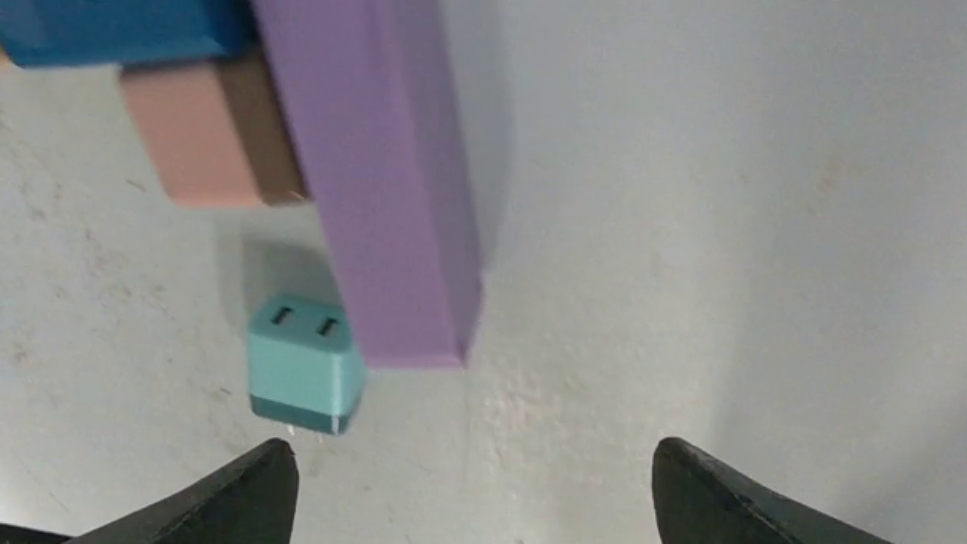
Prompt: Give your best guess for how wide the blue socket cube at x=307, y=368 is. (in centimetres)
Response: 4.5 centimetres

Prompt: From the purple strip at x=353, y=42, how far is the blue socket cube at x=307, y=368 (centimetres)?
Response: 12.9 centimetres

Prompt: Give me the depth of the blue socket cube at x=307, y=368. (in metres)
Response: 0.253 metres

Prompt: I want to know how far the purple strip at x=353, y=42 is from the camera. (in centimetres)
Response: 15.2 centimetres

